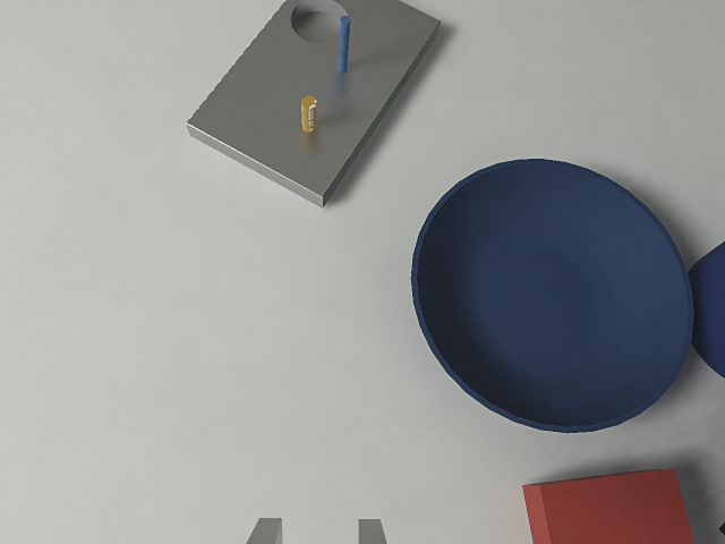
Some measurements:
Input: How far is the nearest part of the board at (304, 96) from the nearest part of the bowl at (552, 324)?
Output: 2 in
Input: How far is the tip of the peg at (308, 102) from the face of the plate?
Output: 1 in
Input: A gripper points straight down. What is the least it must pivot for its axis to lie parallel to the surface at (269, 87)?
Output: 90°
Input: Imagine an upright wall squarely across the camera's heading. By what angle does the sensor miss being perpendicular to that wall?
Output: 20°
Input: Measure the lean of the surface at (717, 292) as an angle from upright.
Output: 3°
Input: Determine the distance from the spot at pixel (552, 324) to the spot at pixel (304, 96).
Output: 8 in
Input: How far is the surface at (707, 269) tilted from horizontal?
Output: 86°
